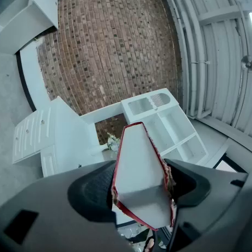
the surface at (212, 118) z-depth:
1.206 m
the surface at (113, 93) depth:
1.188 m
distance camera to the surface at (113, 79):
1.085 m
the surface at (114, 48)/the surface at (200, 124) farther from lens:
The surface at (200, 124)
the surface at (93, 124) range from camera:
1.195 m
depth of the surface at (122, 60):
0.976 m
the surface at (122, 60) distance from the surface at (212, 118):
2.121 m
